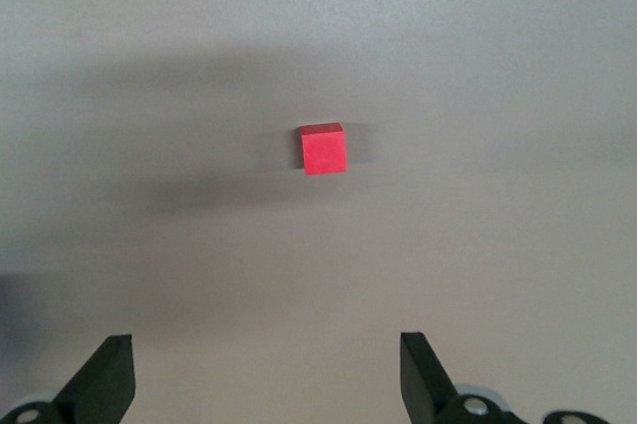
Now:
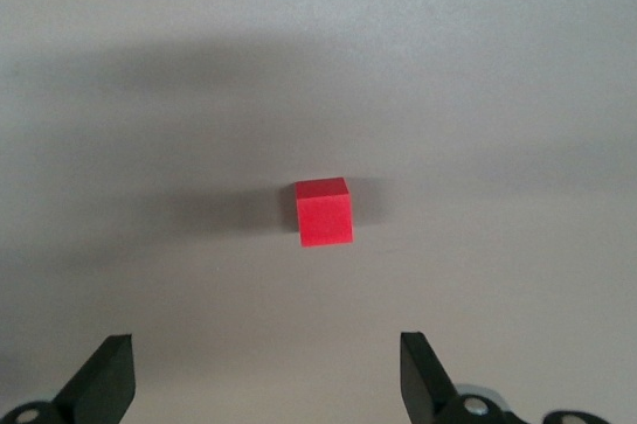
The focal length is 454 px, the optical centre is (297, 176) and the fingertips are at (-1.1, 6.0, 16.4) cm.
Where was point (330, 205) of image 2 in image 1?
[328, 140]
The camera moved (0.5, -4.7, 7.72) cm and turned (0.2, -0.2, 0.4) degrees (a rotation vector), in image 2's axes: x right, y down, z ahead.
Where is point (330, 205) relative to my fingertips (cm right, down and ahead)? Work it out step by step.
Match in image 1: (328, 140)
Lens distortion: small
With the camera's turn undone = (328, 140) rotated by (-0.2, 0.2, -0.4) degrees = (329, 141)
Shift in y = 141 − 205 = -64 px
Pixels from centre = 141 − 176 = -35 px
Depth = (focal length × move down − pixels from centre × move ahead) / shift = (454 × (-4.7) − (-35) × 7.72) / (-64) = (-2133.8 − (-270.2)) / (-64) = -1863.6 / (-64) = 29.1 cm
Right of the camera = (x − centre x) × depth / focal length = (330 − 297) × 29.1 / 454 = 2.1 cm
Down from the camera = (y − centre y) × depth / focal length = (205 − 176) × 29.1 / 454 = 1.9 cm
Offset = (right, down, depth) − fingertips = (2.1, 1.9, 29.1) − (-1.1, 6.0, 16.4) = (3.2, -4.1, 12.7) cm
Between the fingers? no
